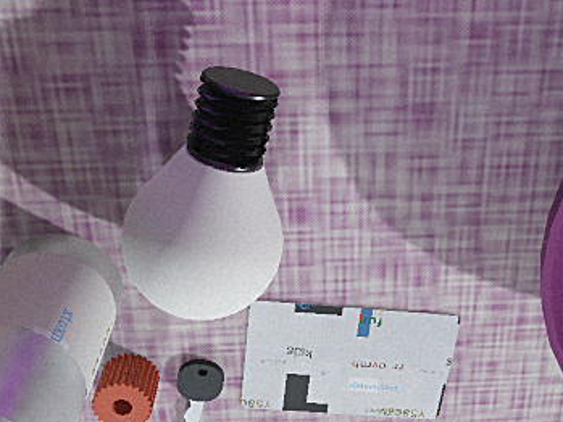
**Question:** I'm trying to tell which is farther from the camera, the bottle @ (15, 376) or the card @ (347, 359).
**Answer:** the card

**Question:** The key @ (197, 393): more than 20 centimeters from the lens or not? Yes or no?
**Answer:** yes

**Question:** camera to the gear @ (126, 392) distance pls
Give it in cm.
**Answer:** around 30.6 centimeters

